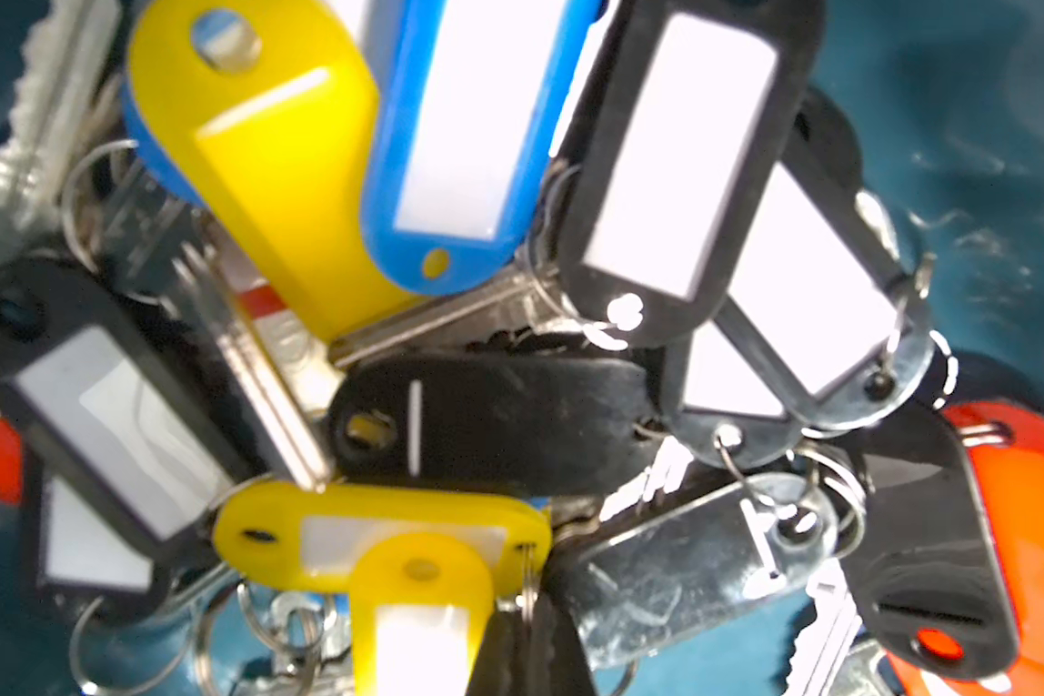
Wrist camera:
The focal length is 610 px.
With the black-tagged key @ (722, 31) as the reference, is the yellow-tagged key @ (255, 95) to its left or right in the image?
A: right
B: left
B
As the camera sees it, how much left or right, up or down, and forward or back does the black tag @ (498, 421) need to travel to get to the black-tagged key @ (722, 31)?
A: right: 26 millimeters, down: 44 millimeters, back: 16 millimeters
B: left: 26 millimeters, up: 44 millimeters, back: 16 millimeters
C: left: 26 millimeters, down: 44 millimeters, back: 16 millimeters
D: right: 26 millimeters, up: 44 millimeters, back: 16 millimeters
D
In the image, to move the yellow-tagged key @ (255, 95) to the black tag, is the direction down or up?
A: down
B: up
A
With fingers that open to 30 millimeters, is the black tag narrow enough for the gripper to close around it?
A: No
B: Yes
B
